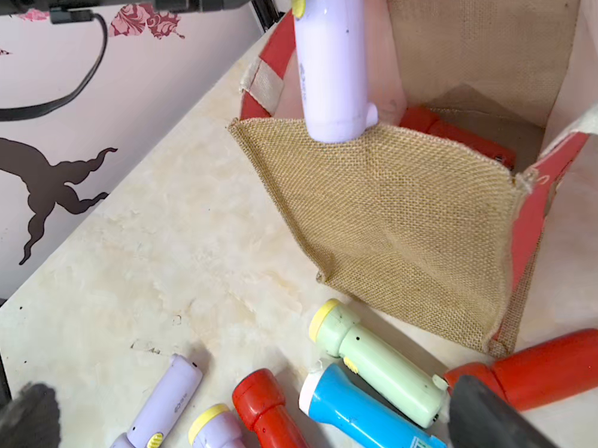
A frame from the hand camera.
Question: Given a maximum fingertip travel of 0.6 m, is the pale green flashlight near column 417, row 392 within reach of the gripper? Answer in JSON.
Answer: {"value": true}

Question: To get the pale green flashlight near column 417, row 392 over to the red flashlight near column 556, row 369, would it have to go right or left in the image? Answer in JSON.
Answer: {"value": "right"}

